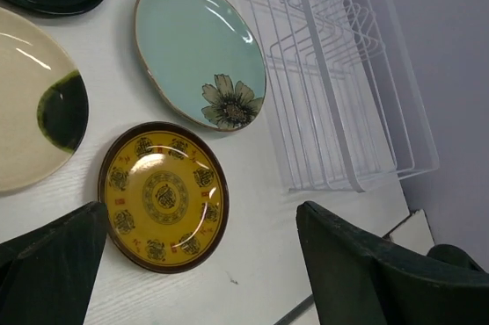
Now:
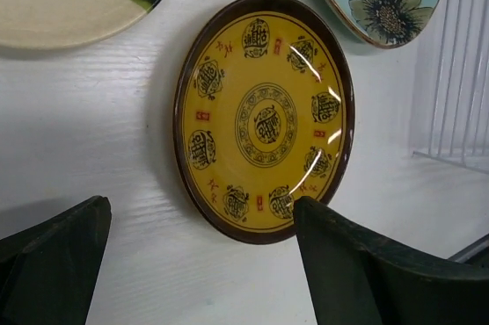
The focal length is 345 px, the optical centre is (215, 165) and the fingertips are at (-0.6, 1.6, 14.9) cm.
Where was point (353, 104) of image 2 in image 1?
[221, 169]
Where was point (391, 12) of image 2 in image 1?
[235, 107]
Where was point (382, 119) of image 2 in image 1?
[253, 173]
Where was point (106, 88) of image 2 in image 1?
[57, 199]
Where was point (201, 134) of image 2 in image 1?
[121, 212]
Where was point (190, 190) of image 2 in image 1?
[120, 248]
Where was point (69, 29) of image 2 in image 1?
[31, 174]
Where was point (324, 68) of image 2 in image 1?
[196, 153]
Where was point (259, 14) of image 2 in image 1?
[141, 135]
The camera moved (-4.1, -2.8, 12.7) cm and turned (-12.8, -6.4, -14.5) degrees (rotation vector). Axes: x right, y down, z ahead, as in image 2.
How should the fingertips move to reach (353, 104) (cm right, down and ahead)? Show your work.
Same point in image 1: (221, 169)
Lens distortion: small
With the camera's turn undone = (221, 169) rotated by (12.8, 6.4, 14.5) degrees = (269, 98)
Shift in x = 269 − 353 = -84 px
Pixels from centre = 269 − 215 = 54 px
Depth = (focal length × move right − pixels from centre × move ahead) / shift = (345 × (-4.1) − 54 × 12.7) / (-84) = (-1414.5 − 685.8) / (-84) = -2100.3 / (-84) = 25.0 cm
Right of the camera = (x − centre x) × depth / focal length = (353 − 215) × 25.0 / 345 = 10.0 cm
Down from the camera = (y − centre y) × depth / focal length = (104 − 165) × 25.0 / 345 = -4.4 cm
Offset = (right, down, depth) − fingertips = (10.0, -4.4, 25.0) − (-0.6, 1.6, 14.9) = (10.6, -6.0, 10.1) cm
Between the fingers? no
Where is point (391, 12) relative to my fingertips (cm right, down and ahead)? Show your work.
Same point in image 1: (235, 107)
Lens distortion: small
With the camera's turn undone = (235, 107) rotated by (12.8, 6.4, 14.5) degrees = (302, 35)
Shift in x = 302 − 391 = -89 px
Pixels from centre = 302 − 215 = 87 px
Depth = (focal length × move right − pixels from centre × move ahead) / shift = (345 × (-4.1) − 87 × 12.7) / (-89) = (-1414.5 − 1104.9) / (-89) = -2519.4 / (-89) = 28.3 cm
Right of the camera ≈ 14.7 cm
Down from the camera ≈ -12.7 cm
Offset = (right, down, depth) − fingertips = (14.7, -12.7, 28.3) − (-0.6, 1.6, 14.9) = (15.3, -14.3, 13.4) cm
Between the fingers? no
